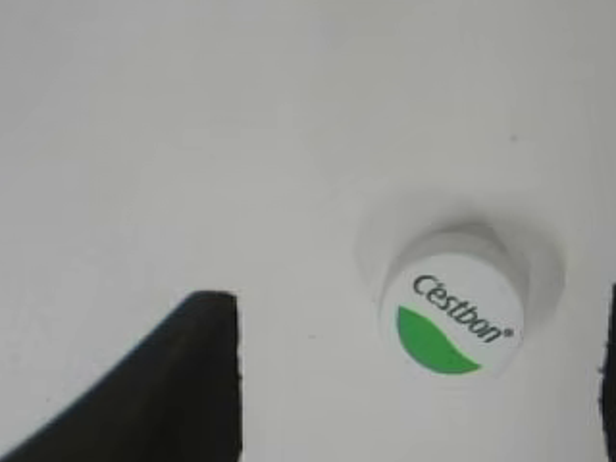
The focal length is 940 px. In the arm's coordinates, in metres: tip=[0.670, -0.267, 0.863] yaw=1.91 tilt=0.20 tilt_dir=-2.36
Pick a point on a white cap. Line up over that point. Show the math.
White cap: pixel (455, 291)
Where the gripper would land: (453, 176)
Gap right in the image: about 0.002 m
Gap up in the image: about -0.022 m
Image right, in the arm's axes = (cos(yaw), sin(yaw)) = (cos(1.91), sin(1.91)) = (-0.333, 0.943)
Image up, in the arm's axes = (-sin(yaw), cos(yaw)) = (-0.943, -0.333)
Move = gap right * image right + gap up * image up = 0.002 * (-0.333, 0.943) + (-0.022) * (-0.943, -0.333) = (0.020, 0.009) m
Target = tip + move = (0.670, -0.267) + (0.020, 0.009) = (0.690, -0.258) m
Distance to move = sqrt(0.020^2 + 0.009^2) = 0.022 m
Lined up already (within 0.02 m)? 0.022 >= 0.02, so no
